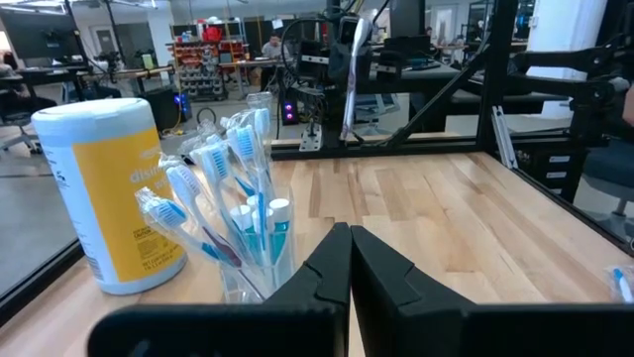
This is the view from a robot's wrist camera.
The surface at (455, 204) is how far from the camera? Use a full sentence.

The surface at (455, 204) sits 46.3 cm from the camera.

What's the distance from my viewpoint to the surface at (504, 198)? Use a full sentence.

By my estimate, the surface at (504, 198) is 46.9 cm from the camera.

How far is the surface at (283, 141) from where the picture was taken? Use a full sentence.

The range from the camera to the surface at (283, 141) is 71.8 cm.

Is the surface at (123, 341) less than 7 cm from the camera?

Yes.

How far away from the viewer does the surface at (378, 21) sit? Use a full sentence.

The picture puts the surface at (378, 21) at a depth of 56.9 cm.

